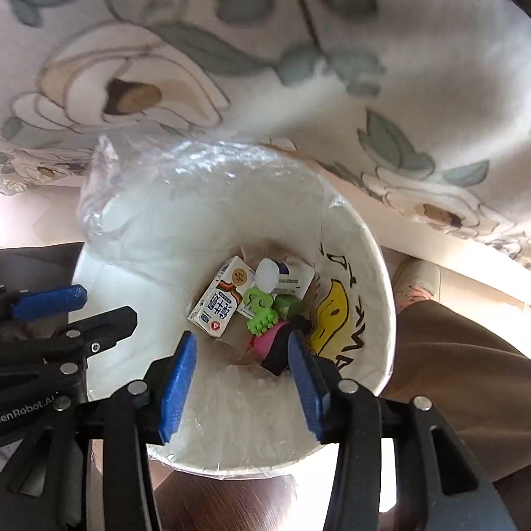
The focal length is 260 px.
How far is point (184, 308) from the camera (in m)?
0.354
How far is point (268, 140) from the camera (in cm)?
10.7
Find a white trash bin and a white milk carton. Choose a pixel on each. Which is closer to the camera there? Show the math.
White trash bin: at (143, 261), depth: about 24.5 cm
White milk carton: at (216, 304), depth: about 35.8 cm
Compare the depths: 24.5 < 35.8
Closer to the camera: white trash bin
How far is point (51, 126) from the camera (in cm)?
8.1
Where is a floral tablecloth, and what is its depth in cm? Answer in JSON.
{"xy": [244, 70], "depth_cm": 5.0}
